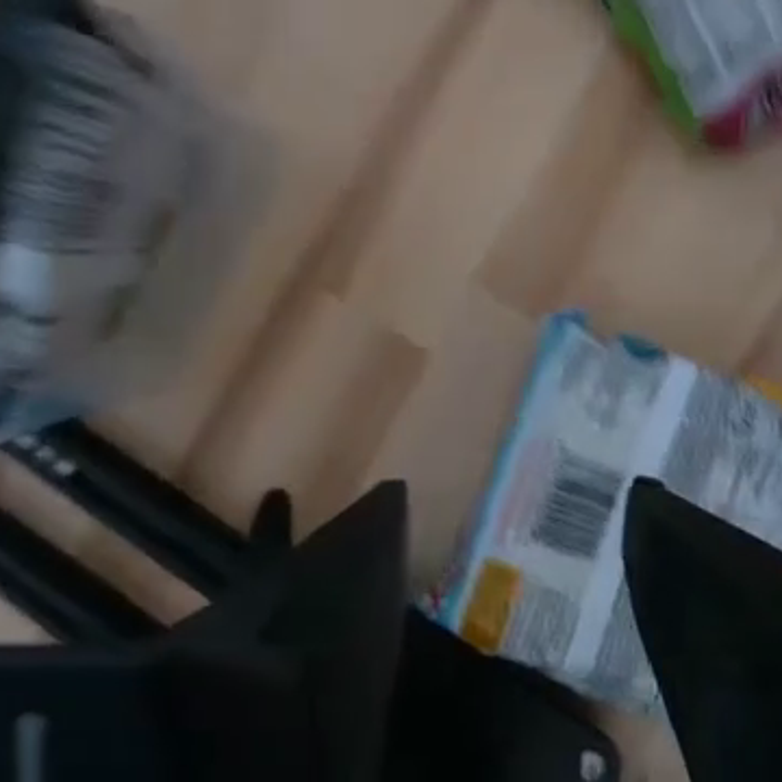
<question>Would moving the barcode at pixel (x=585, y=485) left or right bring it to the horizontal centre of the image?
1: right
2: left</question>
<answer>2</answer>
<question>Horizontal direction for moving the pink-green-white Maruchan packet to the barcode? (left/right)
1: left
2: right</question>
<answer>1</answer>
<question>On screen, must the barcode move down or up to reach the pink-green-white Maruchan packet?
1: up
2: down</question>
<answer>1</answer>
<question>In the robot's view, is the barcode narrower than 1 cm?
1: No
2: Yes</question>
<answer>1</answer>
